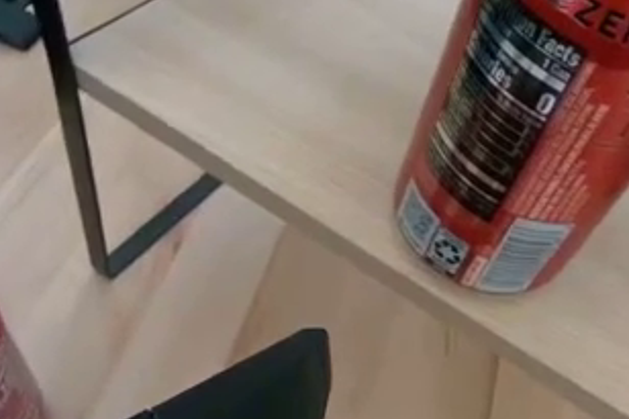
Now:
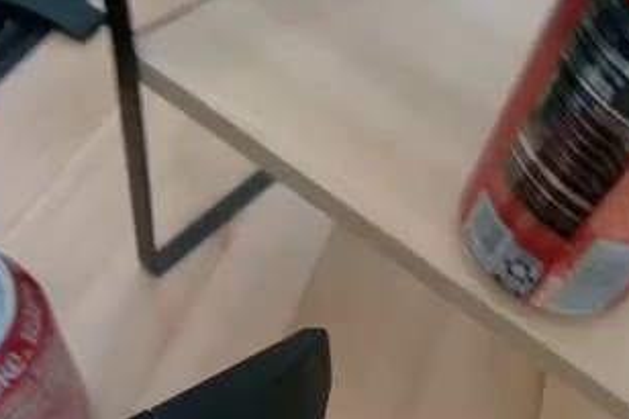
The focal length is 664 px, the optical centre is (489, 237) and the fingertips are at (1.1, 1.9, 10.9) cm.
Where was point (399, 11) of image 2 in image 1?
[333, 9]
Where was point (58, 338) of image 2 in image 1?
[8, 341]
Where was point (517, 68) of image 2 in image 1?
[437, 61]
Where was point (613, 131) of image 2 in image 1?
[517, 118]
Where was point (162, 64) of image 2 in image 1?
[98, 70]
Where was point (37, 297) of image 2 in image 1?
out of view
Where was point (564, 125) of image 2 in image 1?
[474, 114]
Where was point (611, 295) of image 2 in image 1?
[536, 271]
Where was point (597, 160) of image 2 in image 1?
[505, 145]
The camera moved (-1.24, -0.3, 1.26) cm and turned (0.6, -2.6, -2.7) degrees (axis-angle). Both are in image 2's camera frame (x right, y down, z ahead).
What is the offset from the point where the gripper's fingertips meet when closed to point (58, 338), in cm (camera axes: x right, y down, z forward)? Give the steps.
Same point in image 1: (8, 341)
Lens distortion: small, but the shift is too small to rely on once the turn is undone
Estimated depth ≈ 20.8 cm
Right of the camera ≈ -13.7 cm
Down from the camera ≈ 3.2 cm
Offset = (right, down, depth) − fingertips = (-13.7, 3.2, 20.8) − (1.1, 1.9, 10.9) = (-14.8, 1.3, 9.9) cm
Is that point where the fingertips would close? no
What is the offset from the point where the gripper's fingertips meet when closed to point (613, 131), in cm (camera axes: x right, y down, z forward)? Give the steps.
Same point in image 1: (517, 118)
Lens distortion: small
Corrected for the turn = (517, 118) rotated by (-0.6, 2.6, 2.7) degrees = (553, 127)
Parallax in x = 553 − 613 = -60 px
Pixels from centre = 553 − 489 = 64 px
Depth = (focal length × move right − pixels from centre × move ahead) / parallax = (664 × (-1.24) − 64 × 1.26) / (-60) = (-823.36 − 80.64) / (-60) = -904 / (-60) = 15.1 cm
Right of the camera = (x − centre x) × depth / focal length = (613 − 489) × 15.1 / 664 = 2.8 cm
Down from the camera = (y − centre y) × depth / focal length = (131 − 237) × 15.1 / 664 = -2.4 cm
Offset = (right, down, depth) − fingertips = (2.8, -2.4, 15.1) − (1.1, 1.9, 10.9) = (1.7, -4.3, 4.2) cm
Is that point where the fingertips would close? no
